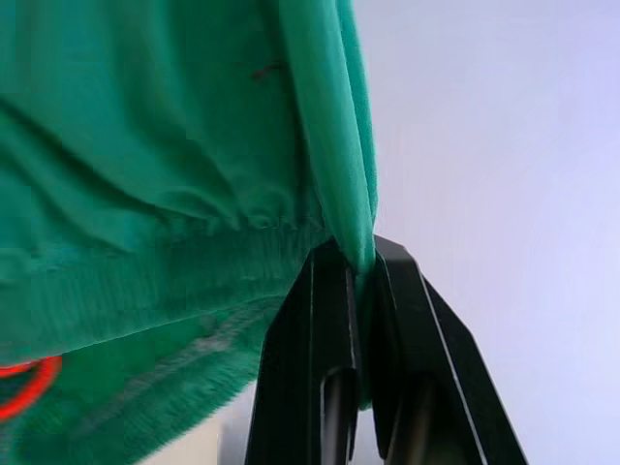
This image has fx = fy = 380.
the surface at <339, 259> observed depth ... 0.074 metres.
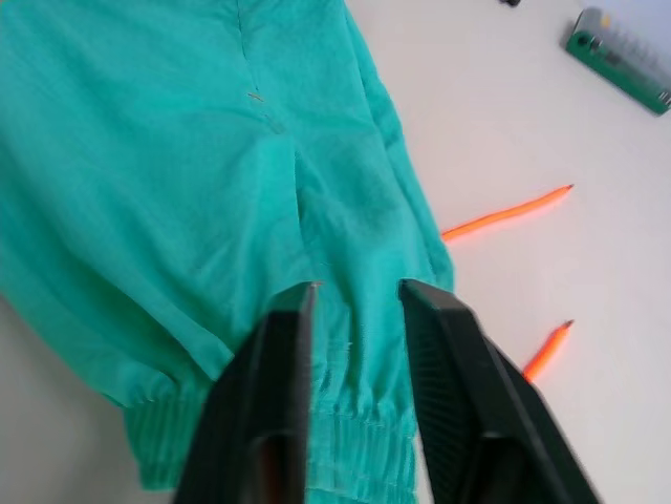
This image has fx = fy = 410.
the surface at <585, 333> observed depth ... 0.222 metres.
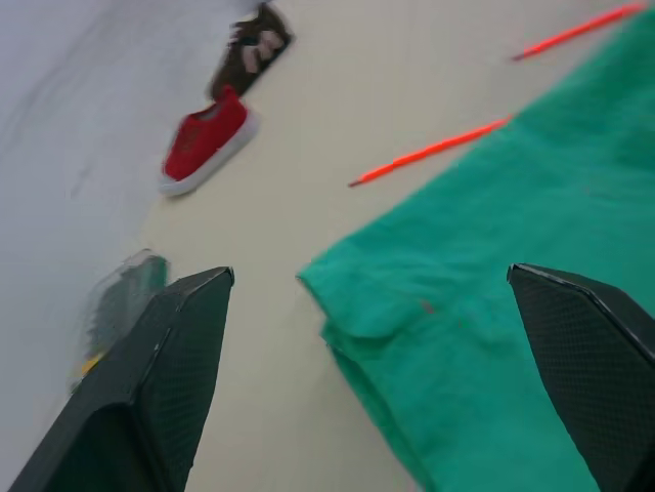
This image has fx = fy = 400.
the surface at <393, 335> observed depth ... 0.217 metres.
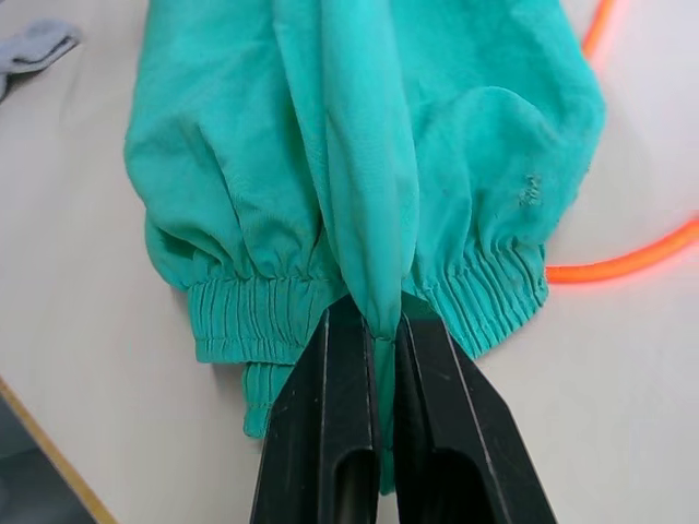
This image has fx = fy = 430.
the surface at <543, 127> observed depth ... 0.122 metres.
